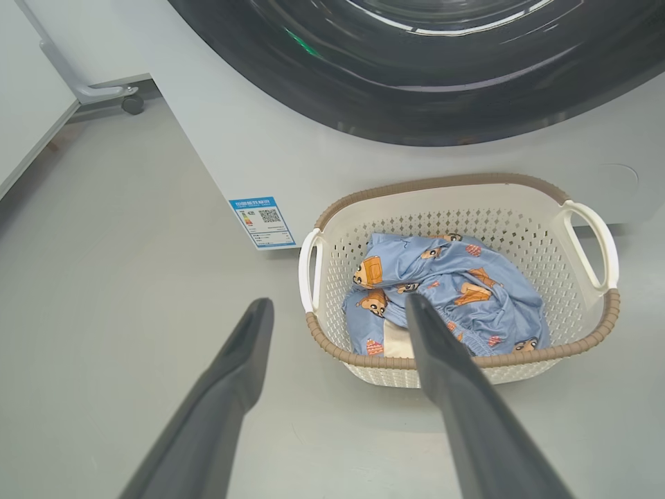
Q: From this vantage point, how far off is pixel (276, 17)? Round it.
A: Roughly 29 centimetres
Q: From the camera's point of view, is pixel (463, 204) or pixel (515, 118) farther away?
A: Pixel (463, 204)
Q: How far does the camera sit from pixel (436, 362)? Round it.
A: Roughly 8 centimetres
Q: Depth order question: does pixel (71, 317) come after pixel (416, 434) going away from the camera? Answer yes or no.
A: Yes
Q: depth from camera for pixel (303, 240)
Round it.
A: Roughly 54 centimetres
